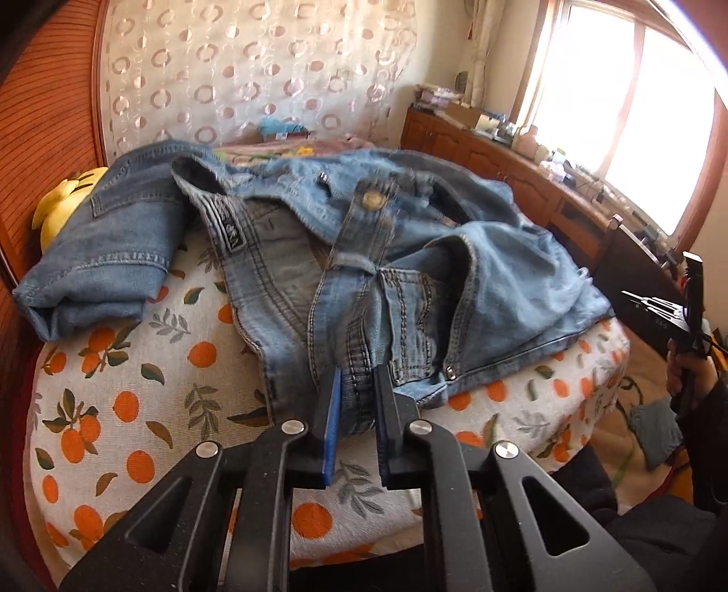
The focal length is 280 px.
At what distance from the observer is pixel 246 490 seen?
0.175 ft

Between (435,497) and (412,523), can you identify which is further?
(412,523)

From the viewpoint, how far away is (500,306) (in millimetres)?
173

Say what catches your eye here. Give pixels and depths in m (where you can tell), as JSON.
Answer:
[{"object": "orange-printed white cushion", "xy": [150, 401], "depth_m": 0.124}, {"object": "crumpled blue denim pants", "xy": [346, 255]}, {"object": "yellow plush toy", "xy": [64, 201]}]

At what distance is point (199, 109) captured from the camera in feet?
4.123

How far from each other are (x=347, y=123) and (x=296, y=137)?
17.24 inches

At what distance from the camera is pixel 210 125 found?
54.05 inches

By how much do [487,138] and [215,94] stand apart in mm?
1727

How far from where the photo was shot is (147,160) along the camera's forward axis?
22.3cm

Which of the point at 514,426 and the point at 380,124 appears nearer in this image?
the point at 514,426

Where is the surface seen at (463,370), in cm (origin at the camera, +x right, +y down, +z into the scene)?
(6.7, 4.0, 16.5)

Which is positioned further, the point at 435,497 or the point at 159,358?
the point at 159,358

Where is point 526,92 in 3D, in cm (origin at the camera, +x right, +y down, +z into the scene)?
(110.5, -139.3, 117.6)

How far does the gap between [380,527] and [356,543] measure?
0.015 metres

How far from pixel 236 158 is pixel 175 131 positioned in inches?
36.58

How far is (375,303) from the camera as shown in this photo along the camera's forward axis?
14.4cm

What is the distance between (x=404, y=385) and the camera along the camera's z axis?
0.464 feet

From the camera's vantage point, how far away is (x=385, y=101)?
1654 mm
